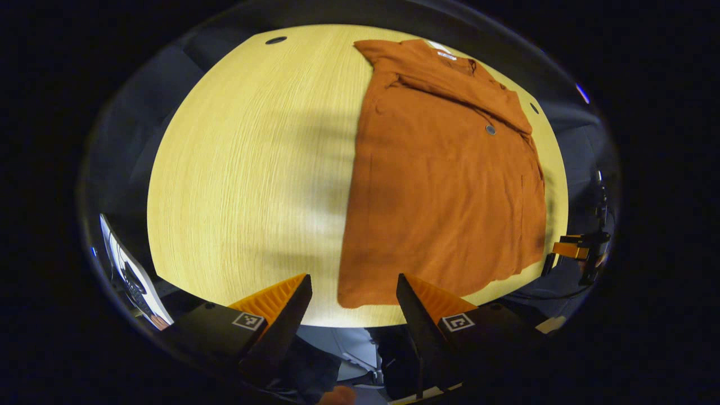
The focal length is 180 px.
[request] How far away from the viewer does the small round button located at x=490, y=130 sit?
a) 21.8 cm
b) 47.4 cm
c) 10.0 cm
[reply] a) 21.8 cm
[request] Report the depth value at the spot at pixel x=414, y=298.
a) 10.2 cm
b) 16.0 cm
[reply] a) 10.2 cm
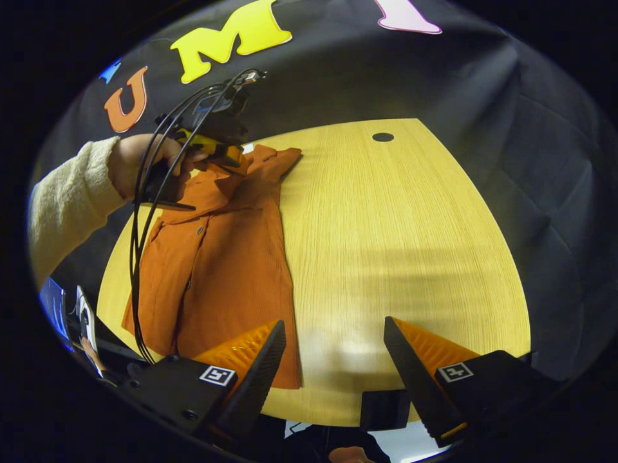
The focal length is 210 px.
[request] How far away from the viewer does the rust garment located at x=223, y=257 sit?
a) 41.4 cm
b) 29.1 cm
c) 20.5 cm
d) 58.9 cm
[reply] b) 29.1 cm
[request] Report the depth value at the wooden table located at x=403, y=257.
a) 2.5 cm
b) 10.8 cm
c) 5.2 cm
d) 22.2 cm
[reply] d) 22.2 cm
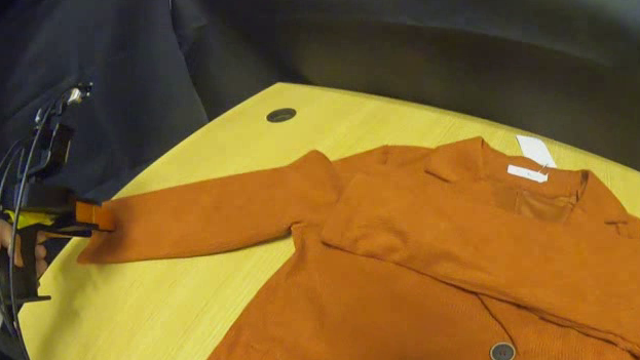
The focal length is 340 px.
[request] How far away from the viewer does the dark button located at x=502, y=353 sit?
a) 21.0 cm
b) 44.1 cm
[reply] a) 21.0 cm
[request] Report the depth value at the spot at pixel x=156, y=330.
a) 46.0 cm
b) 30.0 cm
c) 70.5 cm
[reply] b) 30.0 cm
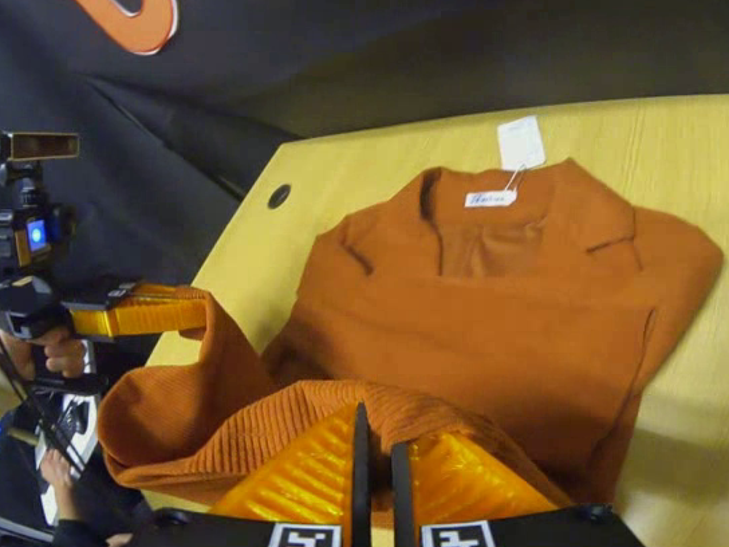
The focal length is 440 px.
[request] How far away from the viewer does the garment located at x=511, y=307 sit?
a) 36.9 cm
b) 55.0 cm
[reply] a) 36.9 cm
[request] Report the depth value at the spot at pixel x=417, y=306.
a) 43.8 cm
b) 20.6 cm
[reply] a) 43.8 cm
